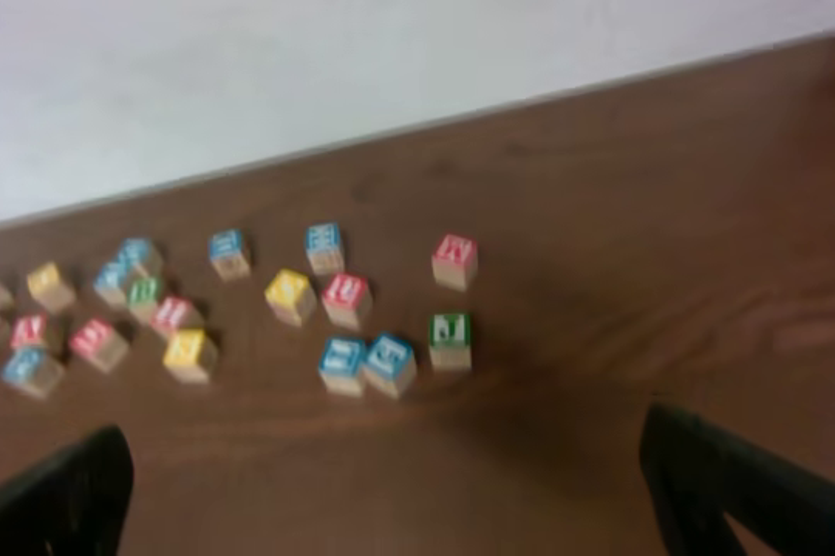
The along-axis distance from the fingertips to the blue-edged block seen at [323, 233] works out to 36.5 cm.
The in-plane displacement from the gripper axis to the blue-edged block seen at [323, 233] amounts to 4.7 cm to the left and 8.6 cm down.
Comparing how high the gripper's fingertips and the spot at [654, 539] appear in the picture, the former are higher.
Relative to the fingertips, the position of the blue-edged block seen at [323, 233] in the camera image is higher.
